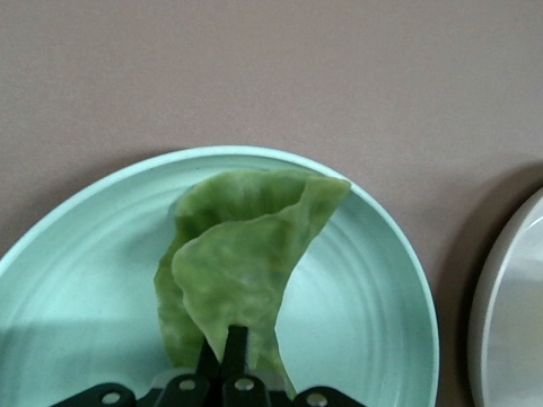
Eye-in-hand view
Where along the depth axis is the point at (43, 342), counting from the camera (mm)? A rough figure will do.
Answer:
Roughly 153 mm.
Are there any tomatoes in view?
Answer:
No, none are visible.
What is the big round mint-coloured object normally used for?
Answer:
Serving or holding food
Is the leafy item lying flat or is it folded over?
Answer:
It is curled and folded over on itself.
